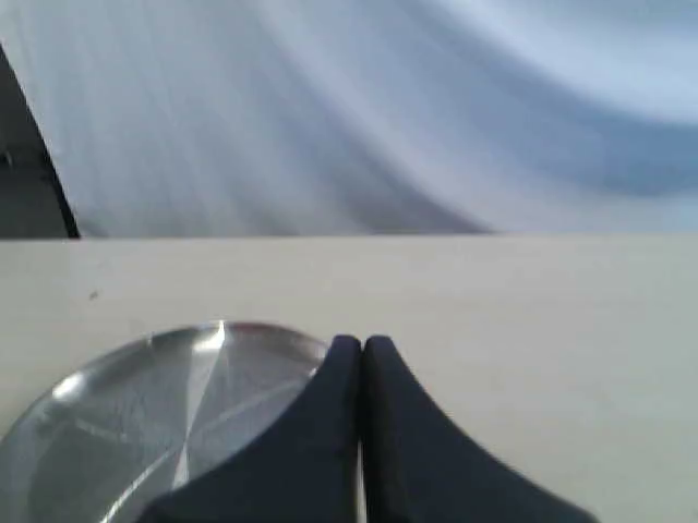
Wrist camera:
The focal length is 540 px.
farther from camera: the tray near (141, 418) than the point at (245, 278)?

no

depth from camera for the point at (334, 94)
Give it in centimetres. A rough figure will do. Tell me briefly.

105 cm.

Estimate depth: the point at (466, 82). Give it in centimetres. A rough figure will do. Tell me briefly.

That's 99 cm.

I want the one farther from the camera, the point at (440, 232) or the point at (627, 74). Tell me briefly.

The point at (440, 232) is further away.

camera to the point at (224, 264) distance pls
Give it in centimetres. A rough figure will do. Tell me briefly.

Depth: 68 cm.

